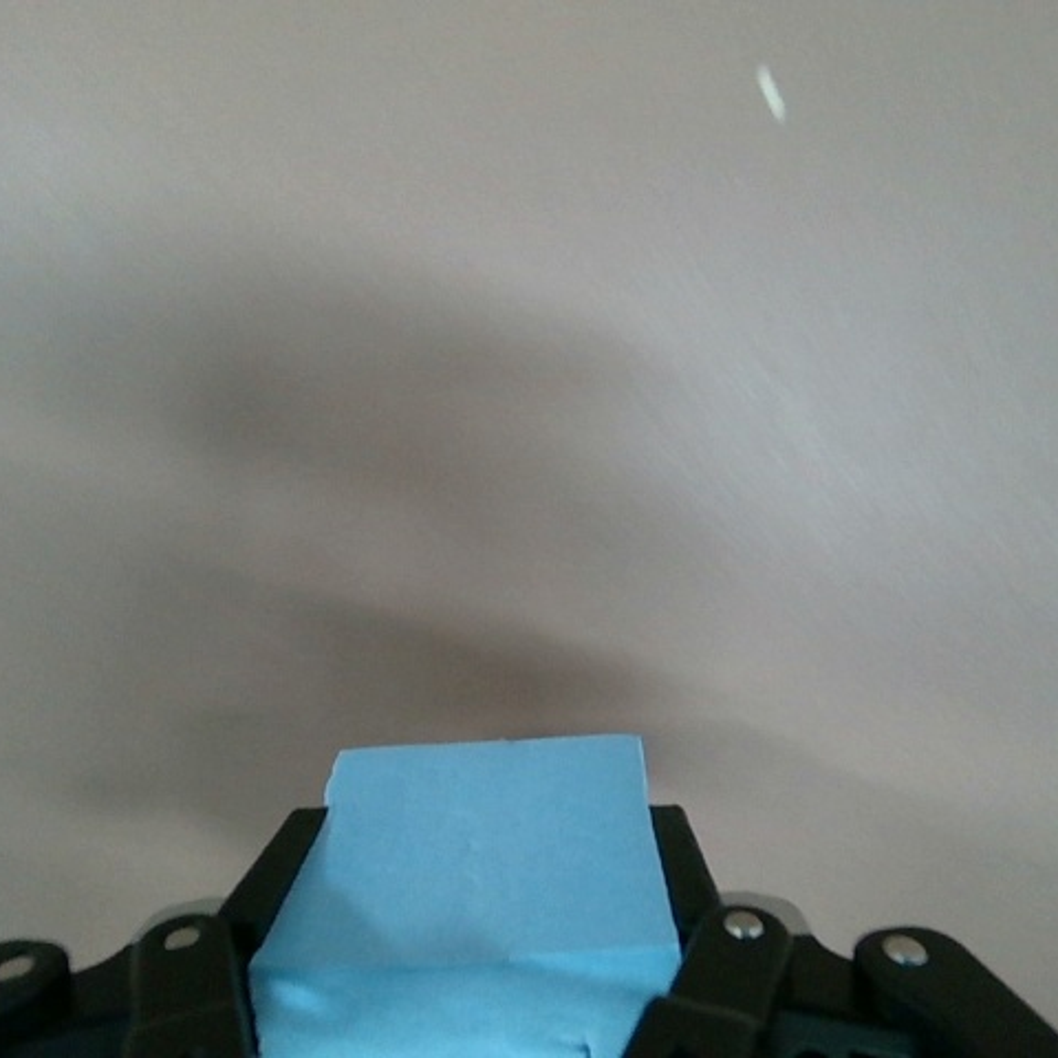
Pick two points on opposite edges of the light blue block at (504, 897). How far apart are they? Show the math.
Real span ≈ 5.5 cm
Edges: (289, 897), (666, 897)
Apparent span = 666 - 289 = 377 px
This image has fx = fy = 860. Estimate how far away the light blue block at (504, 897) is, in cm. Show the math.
Depth = focal length × real span / apparent span = 860 × 5.5 / 377 = 12.5 cm
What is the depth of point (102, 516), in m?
0.198
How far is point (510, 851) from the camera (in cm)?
13.2
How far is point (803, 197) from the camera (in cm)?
18.5
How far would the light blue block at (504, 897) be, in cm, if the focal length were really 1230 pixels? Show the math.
Depth = focal length × real span / apparent span = 1230 × 5.5 / 377 = 17.9 cm
